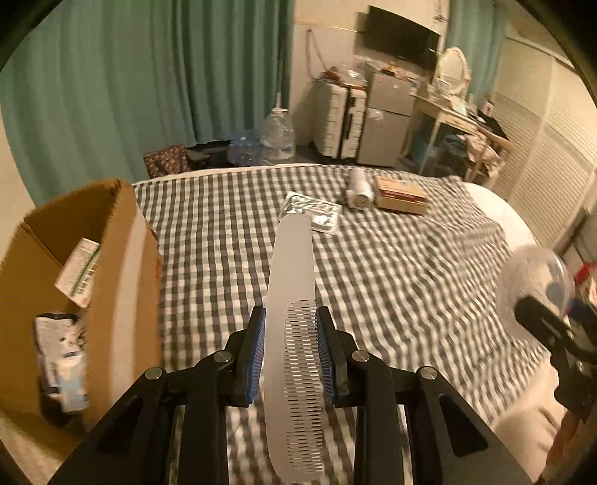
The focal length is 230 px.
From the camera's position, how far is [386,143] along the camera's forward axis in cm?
153.5

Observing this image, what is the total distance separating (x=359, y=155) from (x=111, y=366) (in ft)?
6.128

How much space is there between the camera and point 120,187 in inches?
7.23

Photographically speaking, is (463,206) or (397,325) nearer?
(397,325)

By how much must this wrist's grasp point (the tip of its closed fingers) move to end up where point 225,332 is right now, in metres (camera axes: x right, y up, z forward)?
(-0.074, -0.056, 0.121)

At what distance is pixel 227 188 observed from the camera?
397 millimetres

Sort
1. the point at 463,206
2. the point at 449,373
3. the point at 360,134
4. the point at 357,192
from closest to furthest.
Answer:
the point at 449,373
the point at 357,192
the point at 463,206
the point at 360,134

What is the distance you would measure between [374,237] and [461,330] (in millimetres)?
203

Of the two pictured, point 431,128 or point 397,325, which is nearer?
point 397,325

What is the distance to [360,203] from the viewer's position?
1.243 feet

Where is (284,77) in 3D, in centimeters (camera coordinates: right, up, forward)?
(-3.8, 142.4, 143.2)

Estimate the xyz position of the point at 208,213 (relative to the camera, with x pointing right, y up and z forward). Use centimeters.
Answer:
(-13.4, 6.9, 36.3)

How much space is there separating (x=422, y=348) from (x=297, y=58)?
195.9 cm

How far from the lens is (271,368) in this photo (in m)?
0.107

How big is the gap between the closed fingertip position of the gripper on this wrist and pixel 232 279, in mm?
180

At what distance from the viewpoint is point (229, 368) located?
0.076 metres

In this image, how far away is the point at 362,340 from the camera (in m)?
0.255

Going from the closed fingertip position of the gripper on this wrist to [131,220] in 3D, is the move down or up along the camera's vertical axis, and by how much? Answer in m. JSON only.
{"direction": "up", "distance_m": 0.072}

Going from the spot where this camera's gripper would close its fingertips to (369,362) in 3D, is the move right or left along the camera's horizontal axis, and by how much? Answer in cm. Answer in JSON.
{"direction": "right", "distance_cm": 3.0}

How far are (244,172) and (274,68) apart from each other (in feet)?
5.339

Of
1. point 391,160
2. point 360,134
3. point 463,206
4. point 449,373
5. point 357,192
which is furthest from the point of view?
point 391,160

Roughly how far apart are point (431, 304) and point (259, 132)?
1.504 meters

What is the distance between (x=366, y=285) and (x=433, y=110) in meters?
1.889

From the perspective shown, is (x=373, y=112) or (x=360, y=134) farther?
(x=360, y=134)

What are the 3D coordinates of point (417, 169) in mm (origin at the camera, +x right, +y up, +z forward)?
(1157, 775, 1740)

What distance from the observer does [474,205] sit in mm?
444

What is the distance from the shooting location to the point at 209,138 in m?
1.792
